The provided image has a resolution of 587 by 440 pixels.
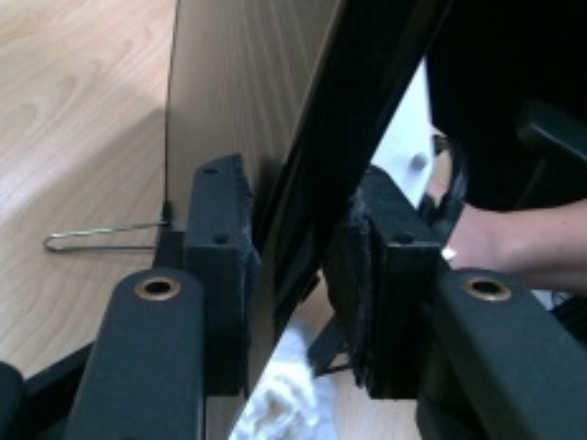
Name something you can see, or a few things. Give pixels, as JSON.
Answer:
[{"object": "thin wire clip", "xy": [102, 237]}]

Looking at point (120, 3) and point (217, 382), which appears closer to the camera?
point (217, 382)

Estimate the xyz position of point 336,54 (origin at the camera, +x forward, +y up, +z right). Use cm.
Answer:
(7.5, 2.2, 0.6)

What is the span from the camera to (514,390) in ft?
0.199

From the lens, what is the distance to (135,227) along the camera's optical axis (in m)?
0.345

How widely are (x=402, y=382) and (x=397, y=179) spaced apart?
12.3cm

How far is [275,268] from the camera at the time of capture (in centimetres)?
9.7

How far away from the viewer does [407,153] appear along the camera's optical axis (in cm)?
20.7

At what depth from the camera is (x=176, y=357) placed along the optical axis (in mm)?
63

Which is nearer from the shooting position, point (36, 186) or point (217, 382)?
point (217, 382)

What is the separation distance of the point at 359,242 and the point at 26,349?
238 mm

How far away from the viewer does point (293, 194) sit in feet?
0.294

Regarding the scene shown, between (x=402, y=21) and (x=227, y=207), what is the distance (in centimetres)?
4.1

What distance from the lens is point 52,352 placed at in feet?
0.899

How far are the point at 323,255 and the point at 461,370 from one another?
3.3cm

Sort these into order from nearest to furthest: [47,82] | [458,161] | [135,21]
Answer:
[458,161]
[47,82]
[135,21]

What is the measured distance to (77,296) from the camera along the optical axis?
0.299 metres

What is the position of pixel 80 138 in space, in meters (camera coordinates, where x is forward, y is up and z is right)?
(0.365, 0.056, -0.147)
